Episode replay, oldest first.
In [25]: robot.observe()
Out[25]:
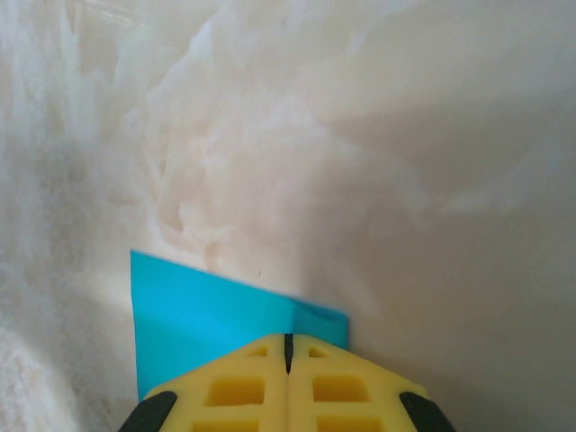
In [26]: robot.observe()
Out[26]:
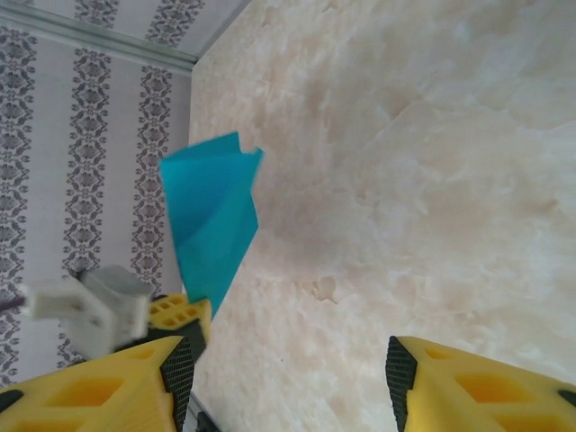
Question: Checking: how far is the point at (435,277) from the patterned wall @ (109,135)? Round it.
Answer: about 75 cm

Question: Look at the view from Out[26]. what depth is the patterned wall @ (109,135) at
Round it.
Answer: about 77 cm

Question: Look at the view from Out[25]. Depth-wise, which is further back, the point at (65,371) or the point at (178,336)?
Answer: the point at (65,371)

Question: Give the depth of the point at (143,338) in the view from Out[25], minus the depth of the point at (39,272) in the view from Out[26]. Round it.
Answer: -56 cm

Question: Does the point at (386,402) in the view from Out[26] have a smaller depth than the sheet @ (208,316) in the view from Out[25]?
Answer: no

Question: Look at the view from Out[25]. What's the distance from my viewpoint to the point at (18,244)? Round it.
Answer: about 22 cm

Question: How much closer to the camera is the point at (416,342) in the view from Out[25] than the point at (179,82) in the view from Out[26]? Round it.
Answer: 78 cm

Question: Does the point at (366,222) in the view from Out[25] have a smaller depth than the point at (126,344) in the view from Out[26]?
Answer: yes

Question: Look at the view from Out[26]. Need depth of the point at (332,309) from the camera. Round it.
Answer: about 36 cm

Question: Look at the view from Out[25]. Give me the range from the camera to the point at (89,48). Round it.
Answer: about 14 cm

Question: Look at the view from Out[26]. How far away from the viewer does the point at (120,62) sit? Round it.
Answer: about 78 cm

